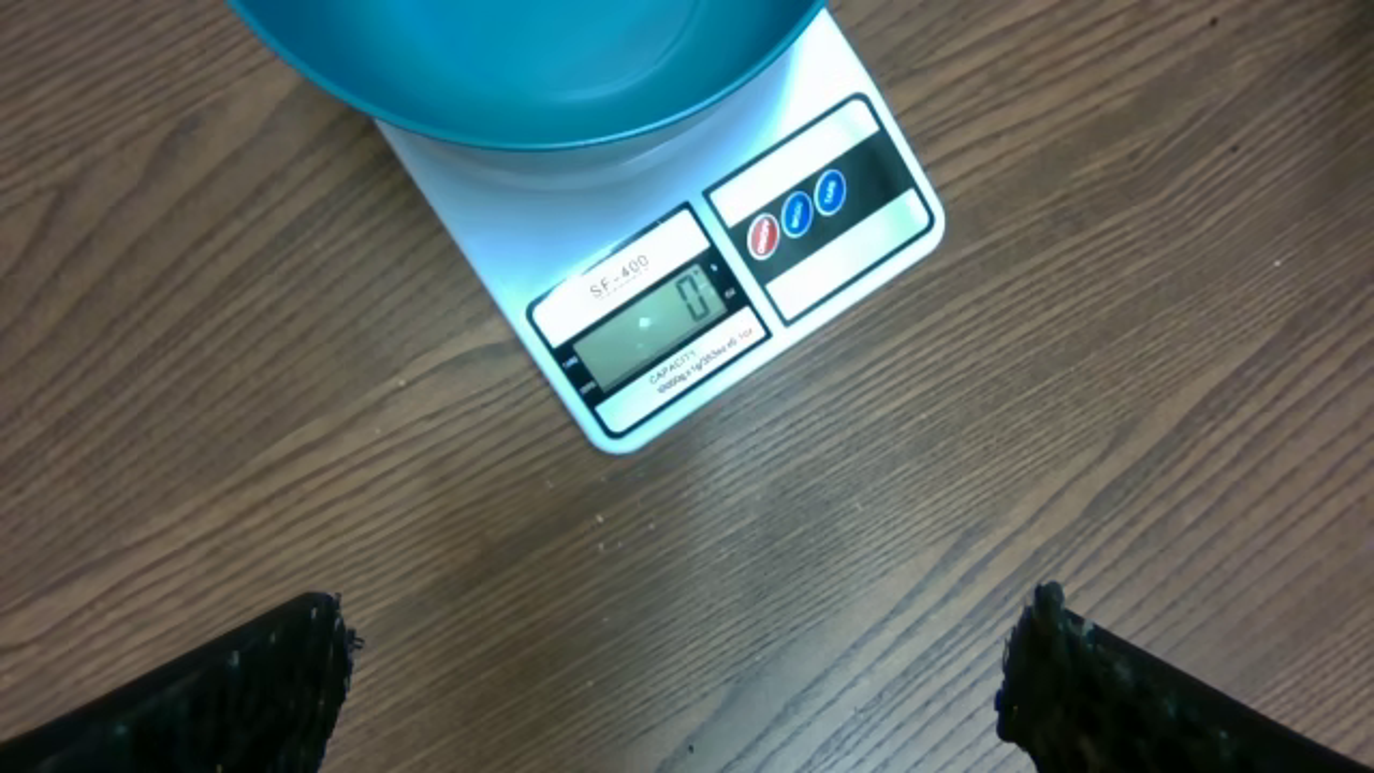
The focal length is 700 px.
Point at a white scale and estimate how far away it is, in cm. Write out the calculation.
Position in the image: (670, 248)
Opposite edges: (495, 297), (856, 56)
Span in the image = √((856 − 495)² + (297 − 56)²) = 434 px
Physical span ≈ 15.2 cm
Depth = focal length × physical span / span in the image = 700 × 15.2 / 434 = 24.5 cm
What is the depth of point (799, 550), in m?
0.266
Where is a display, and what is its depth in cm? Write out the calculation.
Position in the image: (679, 308)
Opposite edges: (587, 367), (713, 286)
Span in the image = √((713 − 587)² + (367 − 286)²) = 150 px
Physical span ≈ 5.2 cm
Depth = focal length × physical span / span in the image = 700 × 5.2 / 150 = 24.3 cm
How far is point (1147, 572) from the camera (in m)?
0.275
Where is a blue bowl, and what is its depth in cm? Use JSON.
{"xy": [488, 74], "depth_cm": 22.7}
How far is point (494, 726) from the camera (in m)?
0.259
